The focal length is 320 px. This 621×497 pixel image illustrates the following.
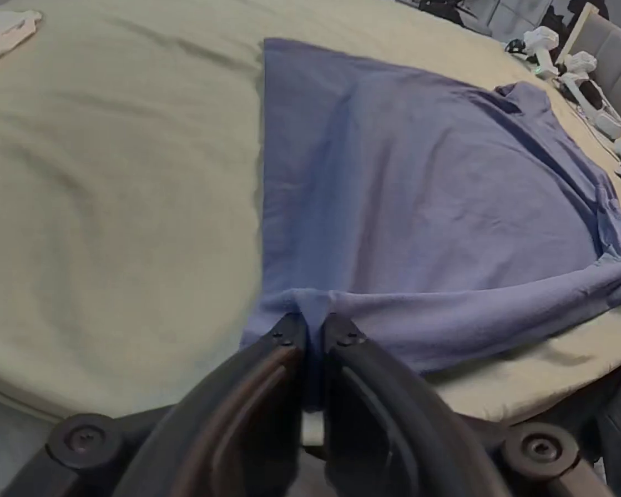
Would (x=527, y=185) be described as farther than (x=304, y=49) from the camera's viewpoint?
No

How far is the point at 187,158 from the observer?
230 mm

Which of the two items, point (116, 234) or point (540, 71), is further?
point (540, 71)

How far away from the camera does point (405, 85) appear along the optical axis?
0.385 metres

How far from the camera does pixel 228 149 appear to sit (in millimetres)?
246

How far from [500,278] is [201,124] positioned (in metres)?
0.296

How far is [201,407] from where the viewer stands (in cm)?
6.6

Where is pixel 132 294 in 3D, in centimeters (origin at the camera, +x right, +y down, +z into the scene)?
(-10.4, 3.1, 16.8)

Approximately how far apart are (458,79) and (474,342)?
51.4 cm

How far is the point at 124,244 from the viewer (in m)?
0.182

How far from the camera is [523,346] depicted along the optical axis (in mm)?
200

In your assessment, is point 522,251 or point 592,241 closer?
point 522,251

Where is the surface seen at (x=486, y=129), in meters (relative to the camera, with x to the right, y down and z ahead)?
(0.258, -0.164, 0.387)

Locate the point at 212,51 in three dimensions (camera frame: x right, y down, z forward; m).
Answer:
(-0.128, -0.244, 0.332)

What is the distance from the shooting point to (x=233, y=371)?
0.078 meters

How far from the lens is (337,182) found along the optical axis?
244mm

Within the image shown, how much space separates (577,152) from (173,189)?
0.665 meters

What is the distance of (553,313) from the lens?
0.190 metres

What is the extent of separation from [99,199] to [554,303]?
0.337 meters

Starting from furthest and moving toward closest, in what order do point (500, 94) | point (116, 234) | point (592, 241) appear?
point (500, 94) → point (592, 241) → point (116, 234)

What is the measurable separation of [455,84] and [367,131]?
0.284m

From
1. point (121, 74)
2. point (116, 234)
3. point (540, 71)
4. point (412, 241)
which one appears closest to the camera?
point (116, 234)
